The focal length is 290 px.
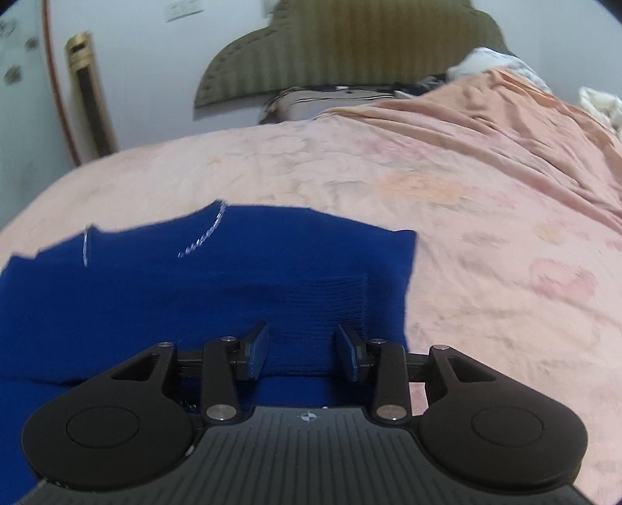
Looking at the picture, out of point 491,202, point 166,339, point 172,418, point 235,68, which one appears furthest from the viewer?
point 235,68

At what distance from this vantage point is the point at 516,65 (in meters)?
0.491

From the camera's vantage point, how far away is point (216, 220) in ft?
0.843

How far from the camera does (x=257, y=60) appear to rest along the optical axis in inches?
41.76

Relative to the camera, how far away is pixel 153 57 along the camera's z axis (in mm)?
951

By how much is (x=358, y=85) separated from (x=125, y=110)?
1.164 m

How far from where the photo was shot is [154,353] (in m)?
0.081

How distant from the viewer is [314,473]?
0.040m

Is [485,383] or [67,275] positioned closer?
[485,383]

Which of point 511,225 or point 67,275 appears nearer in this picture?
point 67,275

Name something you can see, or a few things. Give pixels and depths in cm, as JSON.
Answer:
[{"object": "rumpled orange blanket", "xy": [505, 128], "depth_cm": 41.4}]

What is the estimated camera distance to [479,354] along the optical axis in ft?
0.468

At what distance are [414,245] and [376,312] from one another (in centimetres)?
7.5

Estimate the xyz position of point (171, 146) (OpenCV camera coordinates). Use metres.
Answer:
(-0.288, -0.239, 0.525)

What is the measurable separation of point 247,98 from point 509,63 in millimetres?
1115

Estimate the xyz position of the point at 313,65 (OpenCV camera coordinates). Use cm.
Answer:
(2.3, -91.1, 112.3)

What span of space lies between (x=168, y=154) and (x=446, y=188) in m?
0.481

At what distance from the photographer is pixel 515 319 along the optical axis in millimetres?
154
